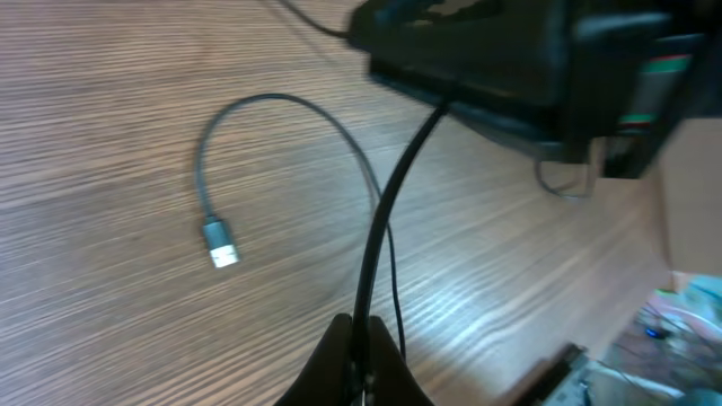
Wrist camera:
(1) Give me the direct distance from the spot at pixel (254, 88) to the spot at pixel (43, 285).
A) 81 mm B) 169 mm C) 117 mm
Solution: B)
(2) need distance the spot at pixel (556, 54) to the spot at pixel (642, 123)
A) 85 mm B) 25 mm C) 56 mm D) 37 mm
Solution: D)
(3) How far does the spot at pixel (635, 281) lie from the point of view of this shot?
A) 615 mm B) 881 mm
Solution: A)
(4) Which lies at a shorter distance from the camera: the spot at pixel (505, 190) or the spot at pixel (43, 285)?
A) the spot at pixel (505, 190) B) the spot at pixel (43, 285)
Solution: B)
